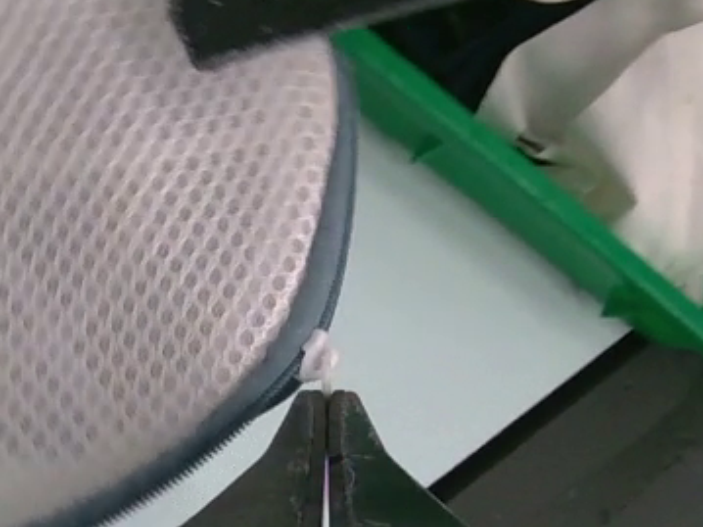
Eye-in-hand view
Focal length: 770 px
The spot at (226,477) sits 306 millimetres from the camera.
The spot at (553,326) is at a depth of 379 millimetres.
The distance separating the spot at (347,42) and the spot at (371,196) is roughly 81 millimetres.
The spot at (355,46) sits 283 millimetres from the camera.
Looking through the camera, the spot at (347,42) is about 282 millimetres away.
